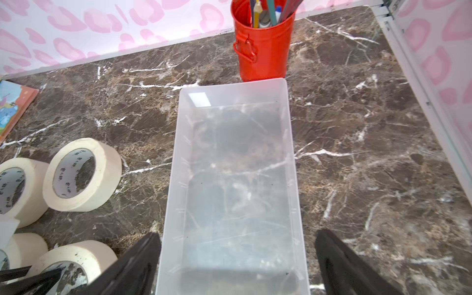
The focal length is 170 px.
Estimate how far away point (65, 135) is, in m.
0.352
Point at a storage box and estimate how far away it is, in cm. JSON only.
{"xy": [233, 247], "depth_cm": 24.1}
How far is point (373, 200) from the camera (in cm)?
23.7
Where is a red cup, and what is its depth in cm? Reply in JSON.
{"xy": [261, 46], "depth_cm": 23.8}
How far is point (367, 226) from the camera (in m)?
0.228
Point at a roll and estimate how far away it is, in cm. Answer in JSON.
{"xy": [86, 192], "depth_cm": 26.4}
